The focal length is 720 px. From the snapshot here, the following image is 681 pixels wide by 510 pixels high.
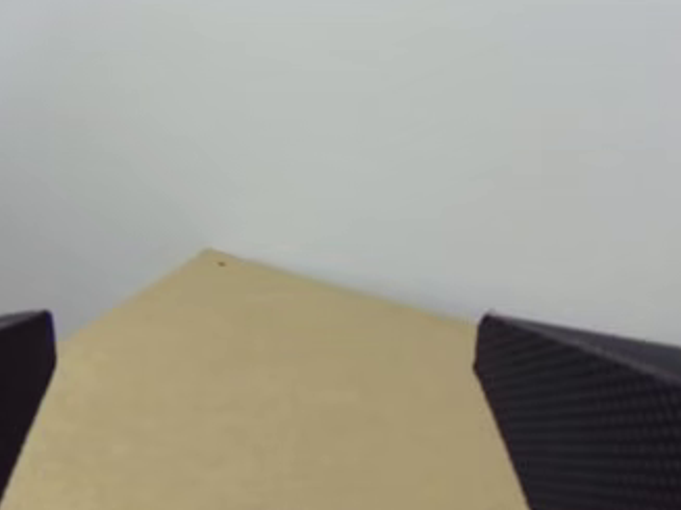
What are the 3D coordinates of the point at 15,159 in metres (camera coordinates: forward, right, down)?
(0.641, -0.312, -0.087)

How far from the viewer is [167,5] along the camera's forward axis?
572 millimetres

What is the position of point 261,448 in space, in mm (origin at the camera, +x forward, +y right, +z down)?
(359, -39, 100)

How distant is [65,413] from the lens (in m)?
0.344

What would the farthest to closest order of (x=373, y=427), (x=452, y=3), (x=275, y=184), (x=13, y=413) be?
(x=275, y=184) > (x=452, y=3) > (x=373, y=427) > (x=13, y=413)

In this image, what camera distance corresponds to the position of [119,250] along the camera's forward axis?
2.104 ft

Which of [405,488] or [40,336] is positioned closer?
[40,336]

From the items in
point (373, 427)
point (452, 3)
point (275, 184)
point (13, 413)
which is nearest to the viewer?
point (13, 413)

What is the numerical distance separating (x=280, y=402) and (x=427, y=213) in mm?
231

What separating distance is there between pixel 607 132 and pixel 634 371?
50.6 centimetres

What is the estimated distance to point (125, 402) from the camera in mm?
367

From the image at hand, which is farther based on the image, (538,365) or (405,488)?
(405,488)

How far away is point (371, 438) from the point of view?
389 millimetres

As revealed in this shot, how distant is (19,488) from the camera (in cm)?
28.1

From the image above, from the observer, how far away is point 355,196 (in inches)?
23.04

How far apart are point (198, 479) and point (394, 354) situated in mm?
204

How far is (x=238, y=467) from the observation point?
340mm

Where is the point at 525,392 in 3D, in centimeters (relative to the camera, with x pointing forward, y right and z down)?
(9.7, 2.6, 2.0)

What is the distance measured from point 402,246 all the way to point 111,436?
31.5cm

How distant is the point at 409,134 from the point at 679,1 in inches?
9.64

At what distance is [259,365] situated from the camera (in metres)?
0.446

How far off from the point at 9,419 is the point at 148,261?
563mm
